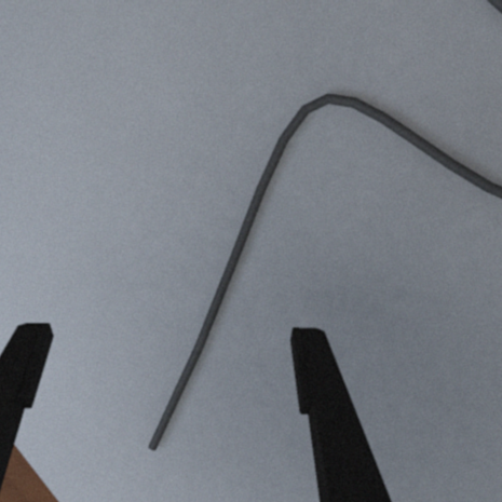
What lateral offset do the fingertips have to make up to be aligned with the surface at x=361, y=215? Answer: Right 6.8 centimeters
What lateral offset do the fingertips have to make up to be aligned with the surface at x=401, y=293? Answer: Right 8.5 centimeters
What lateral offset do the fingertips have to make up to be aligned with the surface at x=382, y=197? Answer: Right 7.6 centimeters
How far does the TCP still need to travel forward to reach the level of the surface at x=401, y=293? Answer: 5.7 centimeters
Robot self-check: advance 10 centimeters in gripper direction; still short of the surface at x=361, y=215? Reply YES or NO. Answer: NO
